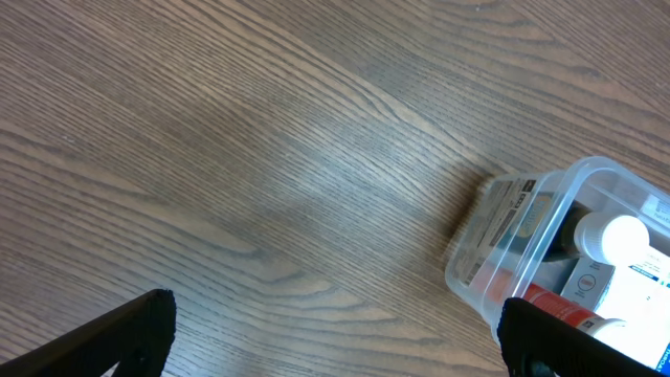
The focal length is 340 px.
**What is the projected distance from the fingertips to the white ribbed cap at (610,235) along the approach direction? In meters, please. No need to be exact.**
0.09 meters

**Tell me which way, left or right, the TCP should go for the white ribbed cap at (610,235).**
right

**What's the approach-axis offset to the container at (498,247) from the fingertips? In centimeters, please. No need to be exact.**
12 centimeters

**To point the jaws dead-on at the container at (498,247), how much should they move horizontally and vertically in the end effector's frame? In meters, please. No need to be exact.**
right: 0.11 meters; down: 0.07 meters

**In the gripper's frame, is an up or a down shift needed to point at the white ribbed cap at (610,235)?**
down

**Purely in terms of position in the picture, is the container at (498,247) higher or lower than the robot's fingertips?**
higher

